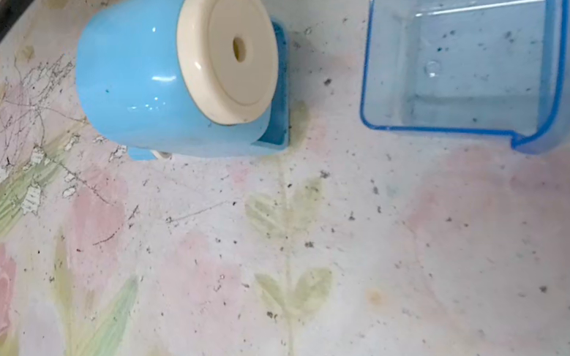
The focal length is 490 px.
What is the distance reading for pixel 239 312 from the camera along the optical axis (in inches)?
9.33

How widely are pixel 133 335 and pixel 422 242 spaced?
0.166m

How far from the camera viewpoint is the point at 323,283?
0.710ft

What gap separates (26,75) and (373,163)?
0.953ft

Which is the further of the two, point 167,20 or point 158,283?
point 158,283

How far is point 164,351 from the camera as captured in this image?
0.260m

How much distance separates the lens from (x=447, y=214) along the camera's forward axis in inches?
7.62

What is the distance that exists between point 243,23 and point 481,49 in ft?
0.279

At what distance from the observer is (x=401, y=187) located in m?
0.202

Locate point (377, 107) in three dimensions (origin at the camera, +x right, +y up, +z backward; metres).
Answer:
(0.034, 0.027, -0.207)

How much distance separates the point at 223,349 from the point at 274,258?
0.167ft

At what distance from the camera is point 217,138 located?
0.183 metres

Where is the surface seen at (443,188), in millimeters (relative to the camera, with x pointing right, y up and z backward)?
(54, -3, -195)

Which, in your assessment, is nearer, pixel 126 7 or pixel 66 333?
pixel 126 7

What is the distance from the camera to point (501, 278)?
0.184m

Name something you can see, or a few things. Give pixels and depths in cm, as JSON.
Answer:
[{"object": "mat", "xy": [475, 313], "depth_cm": 18.7}, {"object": "blue sharpener", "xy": [154, 70], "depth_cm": 16.1}, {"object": "blue tray", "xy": [466, 55], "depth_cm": 19.3}]

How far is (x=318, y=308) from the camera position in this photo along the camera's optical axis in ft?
0.711

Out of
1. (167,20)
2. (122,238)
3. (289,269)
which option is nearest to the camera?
(167,20)
